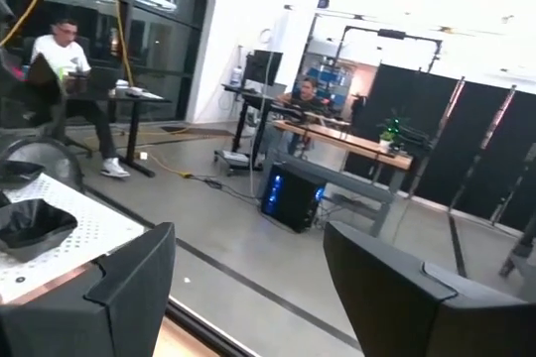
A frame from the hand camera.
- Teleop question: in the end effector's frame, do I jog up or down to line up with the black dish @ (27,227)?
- down
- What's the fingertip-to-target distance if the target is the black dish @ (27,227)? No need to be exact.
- about 424 millimetres
